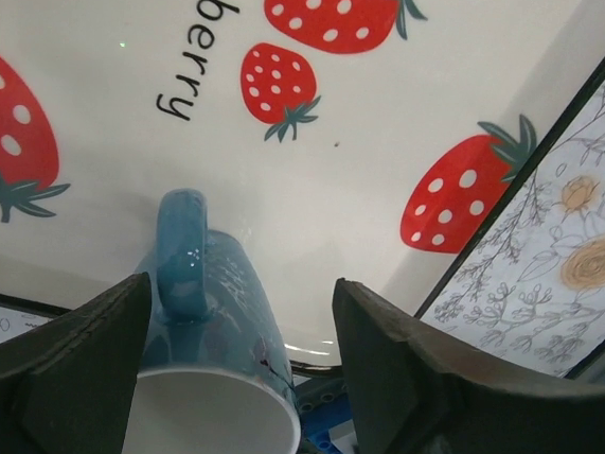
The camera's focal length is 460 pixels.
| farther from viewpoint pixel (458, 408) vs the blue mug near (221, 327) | blue mug near (221, 327) |
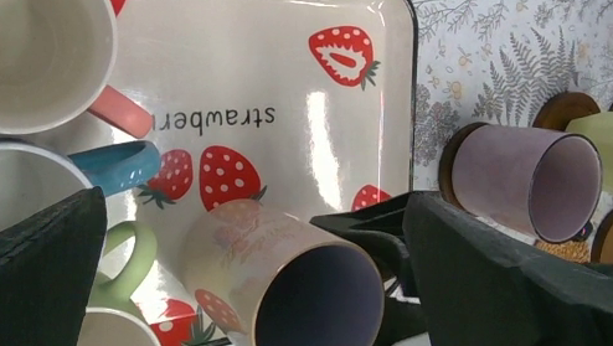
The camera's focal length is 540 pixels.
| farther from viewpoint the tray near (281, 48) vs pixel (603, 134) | pixel (603, 134) |
